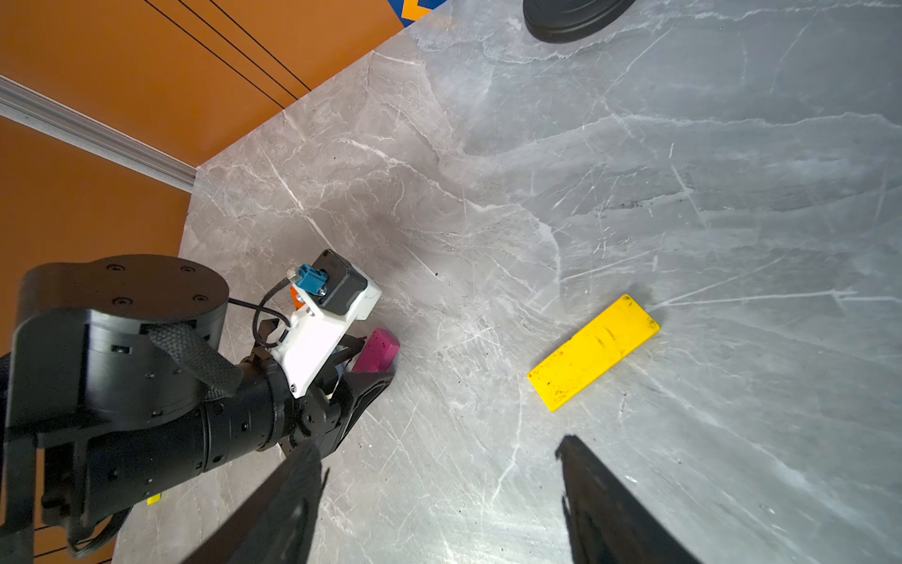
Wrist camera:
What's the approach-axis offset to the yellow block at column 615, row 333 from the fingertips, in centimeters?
Around 11.5 cm to go.

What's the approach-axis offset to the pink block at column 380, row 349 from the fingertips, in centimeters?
Around 18.8 cm to go.

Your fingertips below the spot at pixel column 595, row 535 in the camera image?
No.

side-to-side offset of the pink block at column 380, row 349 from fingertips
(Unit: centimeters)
Looks like 6.3 cm left.

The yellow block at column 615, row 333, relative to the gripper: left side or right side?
I'm going with right.

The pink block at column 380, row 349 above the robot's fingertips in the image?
Yes.

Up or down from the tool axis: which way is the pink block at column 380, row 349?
It's down in the gripper's frame.

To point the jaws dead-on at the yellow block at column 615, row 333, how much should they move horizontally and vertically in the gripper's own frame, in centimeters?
You'd move 11.8 cm right and 4.2 cm down.

